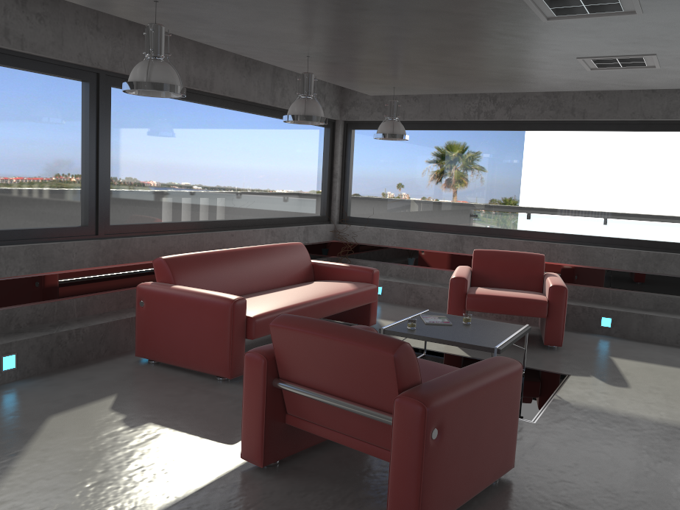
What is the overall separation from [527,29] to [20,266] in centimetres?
415

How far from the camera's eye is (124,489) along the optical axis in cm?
326

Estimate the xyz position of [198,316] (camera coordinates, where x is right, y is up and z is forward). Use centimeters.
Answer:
(-111, -48, 508)

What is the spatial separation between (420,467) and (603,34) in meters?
3.13

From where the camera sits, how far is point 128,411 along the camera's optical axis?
14.2ft

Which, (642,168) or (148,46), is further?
(642,168)

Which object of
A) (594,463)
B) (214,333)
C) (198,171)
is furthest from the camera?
(198,171)

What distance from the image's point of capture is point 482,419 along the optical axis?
10.6ft

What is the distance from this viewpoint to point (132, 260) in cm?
614

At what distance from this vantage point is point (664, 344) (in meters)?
7.16

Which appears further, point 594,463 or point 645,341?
point 645,341

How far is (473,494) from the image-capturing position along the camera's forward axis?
10.7ft

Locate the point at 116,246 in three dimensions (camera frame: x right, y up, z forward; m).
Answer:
(-2.05, 0.08, 5.95)

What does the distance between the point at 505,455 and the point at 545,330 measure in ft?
11.1

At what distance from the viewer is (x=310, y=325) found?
3.26 meters

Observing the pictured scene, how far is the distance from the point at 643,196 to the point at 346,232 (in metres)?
3.89

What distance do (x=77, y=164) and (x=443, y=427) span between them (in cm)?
419

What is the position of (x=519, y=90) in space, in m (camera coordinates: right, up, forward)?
(1.90, 1.74, 6.93)

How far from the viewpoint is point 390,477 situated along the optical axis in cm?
297

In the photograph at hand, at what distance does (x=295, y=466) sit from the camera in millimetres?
3641

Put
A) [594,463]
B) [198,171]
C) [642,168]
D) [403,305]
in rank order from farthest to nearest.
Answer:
[403,305], [642,168], [198,171], [594,463]

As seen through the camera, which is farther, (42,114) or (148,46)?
(42,114)

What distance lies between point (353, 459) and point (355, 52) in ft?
10.6
